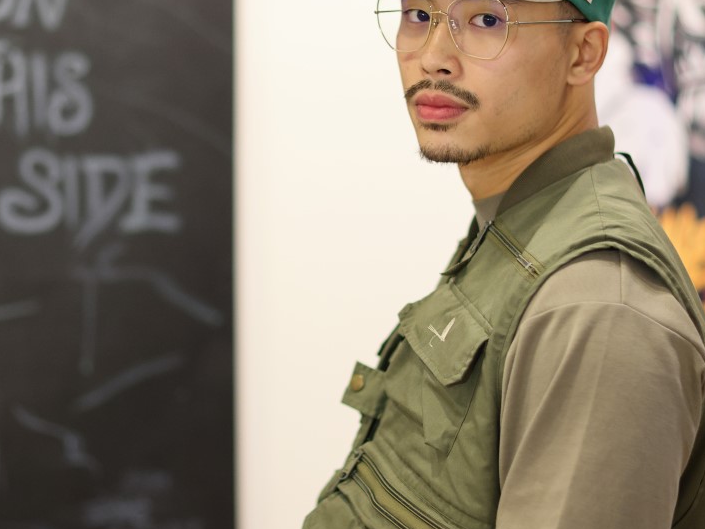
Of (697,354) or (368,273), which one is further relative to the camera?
(368,273)

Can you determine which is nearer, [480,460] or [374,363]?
[480,460]

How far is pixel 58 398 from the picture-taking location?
171cm

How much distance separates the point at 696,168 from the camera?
1.95 meters

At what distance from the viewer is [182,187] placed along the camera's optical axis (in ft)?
5.67

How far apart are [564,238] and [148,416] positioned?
1007mm

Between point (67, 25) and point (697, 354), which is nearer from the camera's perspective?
point (697, 354)

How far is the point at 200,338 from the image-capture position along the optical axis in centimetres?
174

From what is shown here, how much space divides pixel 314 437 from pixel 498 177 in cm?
87

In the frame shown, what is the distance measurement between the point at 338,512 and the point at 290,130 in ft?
2.92

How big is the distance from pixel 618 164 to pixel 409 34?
259 mm

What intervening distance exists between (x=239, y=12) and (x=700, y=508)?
3.81 ft

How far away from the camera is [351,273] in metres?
1.84

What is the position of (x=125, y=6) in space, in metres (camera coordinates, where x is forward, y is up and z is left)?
(1.70, 0.43, 0.38)

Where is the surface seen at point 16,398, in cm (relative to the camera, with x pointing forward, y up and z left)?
(169, -22, 56)

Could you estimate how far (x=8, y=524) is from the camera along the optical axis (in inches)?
67.0

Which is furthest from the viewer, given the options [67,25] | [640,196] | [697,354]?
[67,25]

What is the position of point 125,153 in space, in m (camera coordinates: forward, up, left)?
(1.71, 0.19, 0.38)

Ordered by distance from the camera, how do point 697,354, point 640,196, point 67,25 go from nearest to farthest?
point 697,354 < point 640,196 < point 67,25

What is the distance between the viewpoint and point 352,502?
106 cm

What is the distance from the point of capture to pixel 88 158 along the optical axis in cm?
170

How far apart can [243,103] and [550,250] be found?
3.16 feet

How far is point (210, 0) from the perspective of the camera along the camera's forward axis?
5.65 ft
